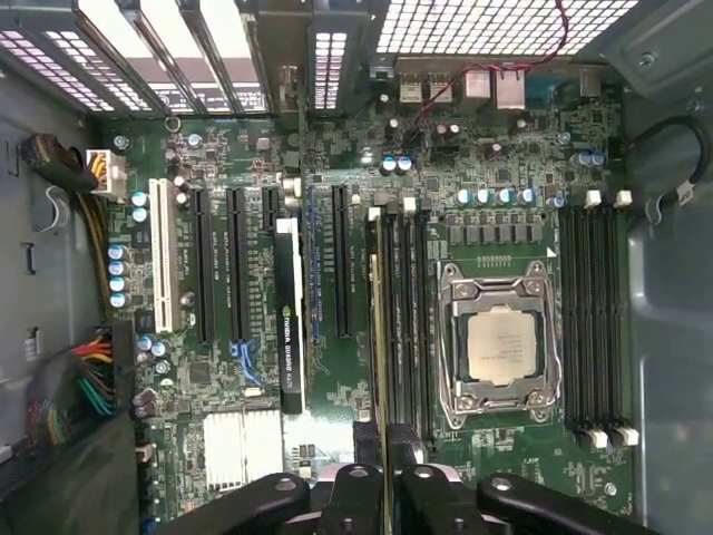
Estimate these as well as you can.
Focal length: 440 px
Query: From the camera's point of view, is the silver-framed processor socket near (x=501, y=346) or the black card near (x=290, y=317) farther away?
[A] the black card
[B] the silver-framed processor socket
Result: B
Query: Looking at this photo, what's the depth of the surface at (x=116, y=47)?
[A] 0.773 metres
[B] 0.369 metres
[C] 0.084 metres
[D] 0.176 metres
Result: D
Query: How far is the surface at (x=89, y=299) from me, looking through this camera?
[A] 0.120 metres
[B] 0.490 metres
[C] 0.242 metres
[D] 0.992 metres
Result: C
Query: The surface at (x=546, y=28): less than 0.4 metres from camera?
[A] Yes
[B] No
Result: A
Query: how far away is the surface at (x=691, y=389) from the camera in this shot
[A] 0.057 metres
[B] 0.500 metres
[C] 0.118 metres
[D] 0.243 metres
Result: D
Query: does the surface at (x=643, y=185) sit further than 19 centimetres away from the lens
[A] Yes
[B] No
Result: A
